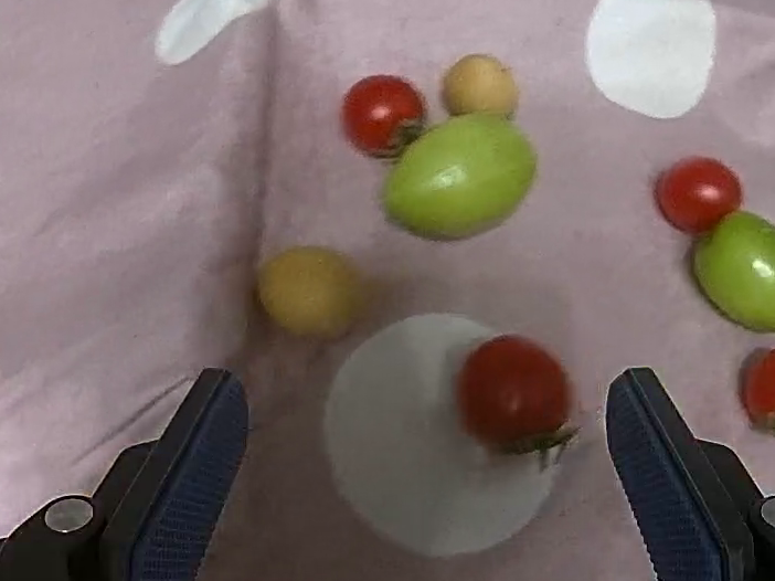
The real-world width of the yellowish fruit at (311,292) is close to 1.1 in.
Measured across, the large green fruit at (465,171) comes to 1.8 in.
